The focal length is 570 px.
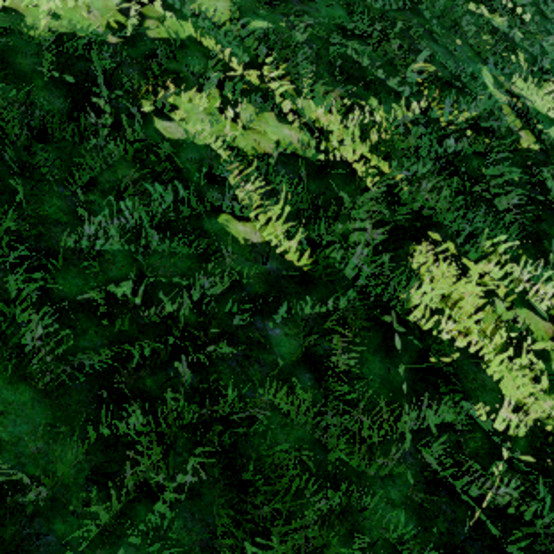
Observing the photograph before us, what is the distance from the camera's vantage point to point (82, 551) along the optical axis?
3.18 metres

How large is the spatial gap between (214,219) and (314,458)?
2118 millimetres

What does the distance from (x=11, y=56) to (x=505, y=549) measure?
18.7ft

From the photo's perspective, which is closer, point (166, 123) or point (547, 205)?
point (166, 123)

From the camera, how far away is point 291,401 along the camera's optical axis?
4.28 meters

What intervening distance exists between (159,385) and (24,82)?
2.94 m

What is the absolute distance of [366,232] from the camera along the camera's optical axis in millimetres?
5658

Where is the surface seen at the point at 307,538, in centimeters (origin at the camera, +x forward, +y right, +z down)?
(379, 19, 172)

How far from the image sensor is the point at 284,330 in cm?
460

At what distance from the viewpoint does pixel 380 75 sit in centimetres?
737

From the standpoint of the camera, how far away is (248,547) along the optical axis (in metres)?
3.56

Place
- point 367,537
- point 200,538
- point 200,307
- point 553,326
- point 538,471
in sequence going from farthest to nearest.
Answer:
point 553,326, point 538,471, point 200,307, point 367,537, point 200,538

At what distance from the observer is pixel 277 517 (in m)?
3.68

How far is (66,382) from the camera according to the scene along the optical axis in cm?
345

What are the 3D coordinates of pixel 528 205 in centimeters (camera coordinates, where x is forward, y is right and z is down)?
(720, 307, -88)

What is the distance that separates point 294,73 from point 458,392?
156 inches

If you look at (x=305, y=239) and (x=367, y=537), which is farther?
(x=305, y=239)

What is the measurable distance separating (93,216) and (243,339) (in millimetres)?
1515

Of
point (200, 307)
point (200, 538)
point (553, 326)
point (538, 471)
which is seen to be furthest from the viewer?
point (553, 326)

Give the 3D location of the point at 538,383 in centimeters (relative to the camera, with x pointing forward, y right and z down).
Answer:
(555, 246, 101)

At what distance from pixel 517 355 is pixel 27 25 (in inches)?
214

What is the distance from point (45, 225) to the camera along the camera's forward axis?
4164 millimetres

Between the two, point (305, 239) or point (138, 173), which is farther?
point (305, 239)
